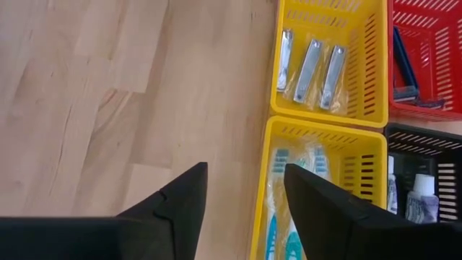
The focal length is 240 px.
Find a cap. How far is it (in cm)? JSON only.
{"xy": [424, 183], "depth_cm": 24.1}
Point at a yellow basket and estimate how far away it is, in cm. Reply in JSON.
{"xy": [347, 22], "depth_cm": 28.3}
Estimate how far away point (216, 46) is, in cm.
28.5
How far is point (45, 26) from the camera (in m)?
0.28
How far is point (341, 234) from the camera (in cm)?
6.4
